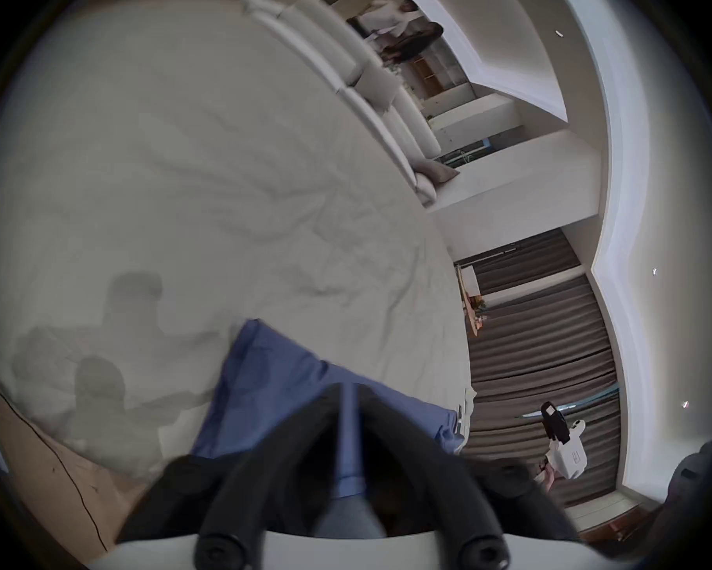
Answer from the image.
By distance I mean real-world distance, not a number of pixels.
Straight-line distance, the spot at (223, 161) to the spot at (457, 123)? Roughly is fine.
394 centimetres
Estimate depth: the spot at (223, 161). Roughly is fine.
21 centimetres
is the spot at (280, 309) nearer to camera compared to the spot at (457, 123)
yes
How much distance separates the camera from the spot at (174, 305)? Roughly is fine.
14 centimetres
Depth check: is the spot at (275, 239) in front of the spot at (208, 311) from the camera's point of view?
no
Find the depth of the spot at (517, 203). Roughly is fine.
170 centimetres
